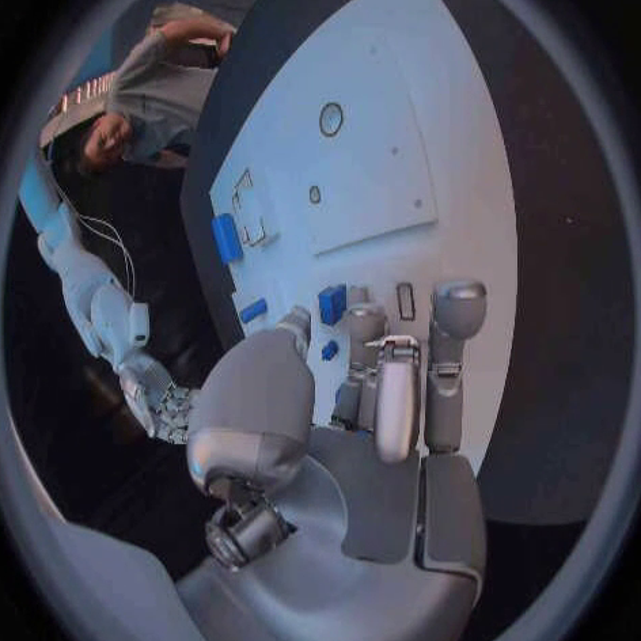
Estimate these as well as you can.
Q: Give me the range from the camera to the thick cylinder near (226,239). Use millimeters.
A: about 236 millimeters
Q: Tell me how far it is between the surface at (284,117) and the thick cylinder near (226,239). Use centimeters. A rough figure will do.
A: about 16 centimeters
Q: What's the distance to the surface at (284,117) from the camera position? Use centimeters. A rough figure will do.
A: about 13 centimeters
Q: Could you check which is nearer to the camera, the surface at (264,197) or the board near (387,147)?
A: the board near (387,147)
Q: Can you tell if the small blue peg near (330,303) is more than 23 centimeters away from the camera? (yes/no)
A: no
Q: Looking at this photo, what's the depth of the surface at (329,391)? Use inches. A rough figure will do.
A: about 9 inches
